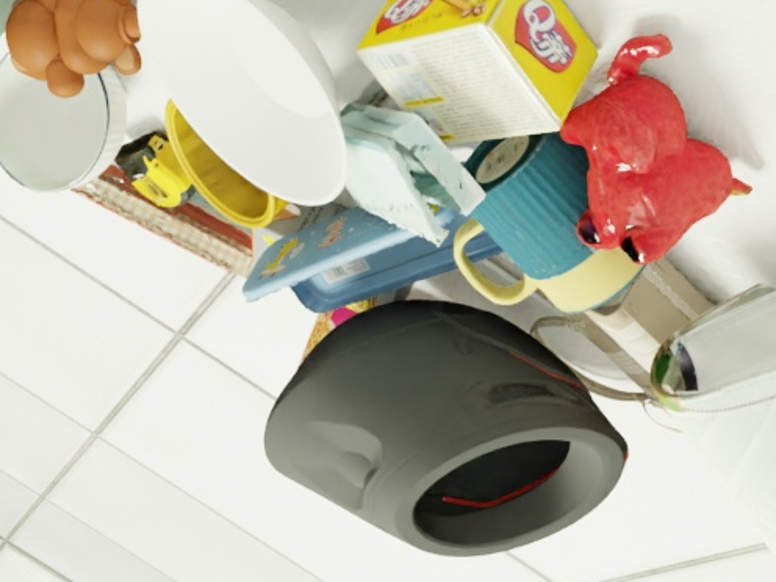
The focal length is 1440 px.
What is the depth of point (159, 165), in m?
1.143
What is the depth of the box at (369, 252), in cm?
100.8
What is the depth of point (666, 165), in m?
0.775
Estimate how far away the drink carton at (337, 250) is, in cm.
111.5
